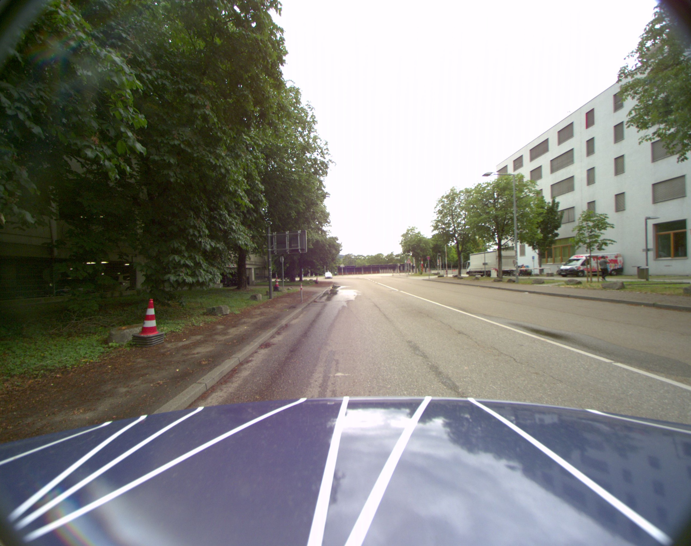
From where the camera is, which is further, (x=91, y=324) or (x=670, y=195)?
(x=670, y=195)

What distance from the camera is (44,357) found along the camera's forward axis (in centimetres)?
444

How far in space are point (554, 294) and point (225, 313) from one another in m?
15.0

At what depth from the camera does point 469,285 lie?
791 inches

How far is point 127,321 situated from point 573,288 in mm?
20248

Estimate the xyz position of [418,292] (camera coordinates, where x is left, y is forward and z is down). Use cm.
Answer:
(-505, 1719, 119)

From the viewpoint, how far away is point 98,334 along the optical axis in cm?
595

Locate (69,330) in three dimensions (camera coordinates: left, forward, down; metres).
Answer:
(7.06, 6.19, 1.41)

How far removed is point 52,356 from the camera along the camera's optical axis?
4.56 meters

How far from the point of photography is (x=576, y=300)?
1058 centimetres

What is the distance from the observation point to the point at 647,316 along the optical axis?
7.29m

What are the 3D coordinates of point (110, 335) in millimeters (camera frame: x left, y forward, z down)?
(5889, 6050, 1480)

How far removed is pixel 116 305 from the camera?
980 centimetres

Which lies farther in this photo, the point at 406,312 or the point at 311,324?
the point at 406,312

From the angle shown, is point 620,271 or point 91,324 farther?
point 620,271

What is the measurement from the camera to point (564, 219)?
32621 mm

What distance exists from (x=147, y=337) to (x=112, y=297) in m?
10.0

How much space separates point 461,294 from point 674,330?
8982mm

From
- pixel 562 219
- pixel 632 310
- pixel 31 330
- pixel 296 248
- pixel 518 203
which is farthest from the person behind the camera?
pixel 562 219

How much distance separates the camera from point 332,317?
9.38 meters

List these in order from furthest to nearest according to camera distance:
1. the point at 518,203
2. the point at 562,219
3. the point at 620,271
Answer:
the point at 562,219 > the point at 620,271 > the point at 518,203

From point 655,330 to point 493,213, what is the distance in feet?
54.8

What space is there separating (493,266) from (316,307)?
93.3ft
